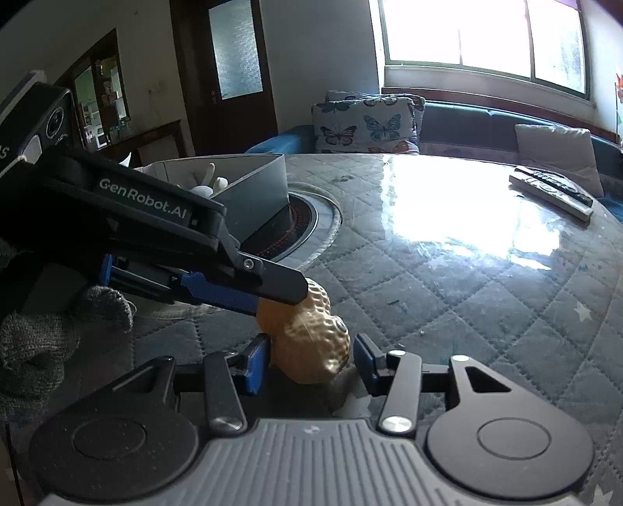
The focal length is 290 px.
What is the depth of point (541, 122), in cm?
122.8
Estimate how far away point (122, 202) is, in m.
0.081
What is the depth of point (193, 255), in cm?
10.9
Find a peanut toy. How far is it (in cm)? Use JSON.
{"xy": [308, 343], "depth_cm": 12.3}
